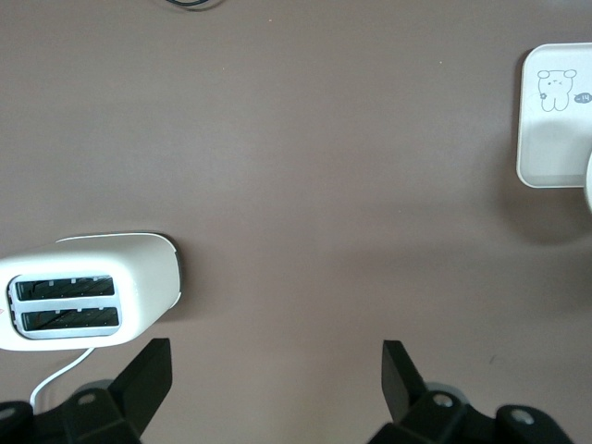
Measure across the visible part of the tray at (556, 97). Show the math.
Real size ~ 22.3 cm
Opposite edges: (554, 44), (554, 187)
Apparent size = 187 - 44 = 143 px
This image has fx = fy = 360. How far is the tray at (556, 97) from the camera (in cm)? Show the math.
Distance from the camera = focal length * real size / apparent size = 360 * 22.3 / 143 = 56.1 cm
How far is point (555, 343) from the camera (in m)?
0.625
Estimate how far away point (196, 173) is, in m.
0.595
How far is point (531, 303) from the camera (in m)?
0.616
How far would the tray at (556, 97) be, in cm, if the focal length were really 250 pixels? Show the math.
Distance from the camera = focal length * real size / apparent size = 250 * 22.3 / 143 = 39.0 cm
